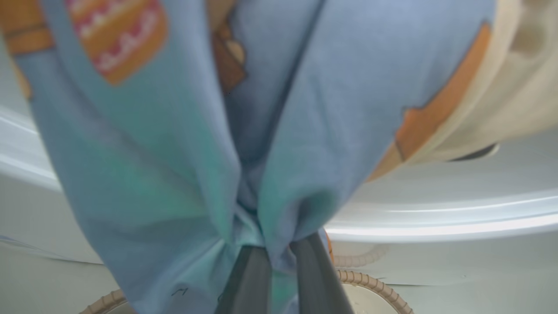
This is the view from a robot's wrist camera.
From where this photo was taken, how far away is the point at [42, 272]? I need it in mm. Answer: 240 mm or so.
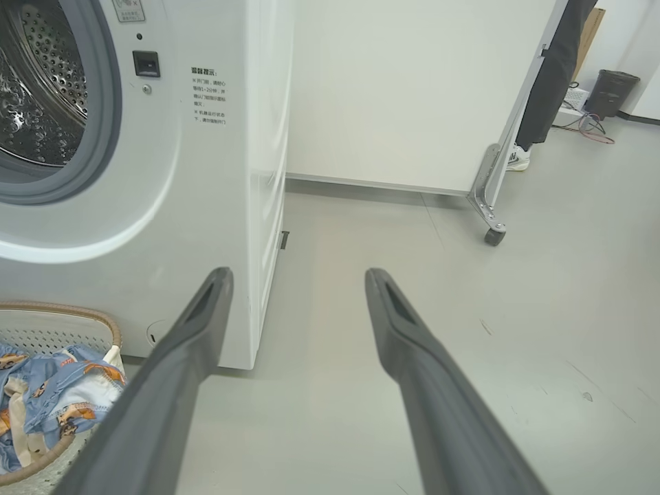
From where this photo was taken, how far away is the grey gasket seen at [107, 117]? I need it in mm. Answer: 310 mm or so.
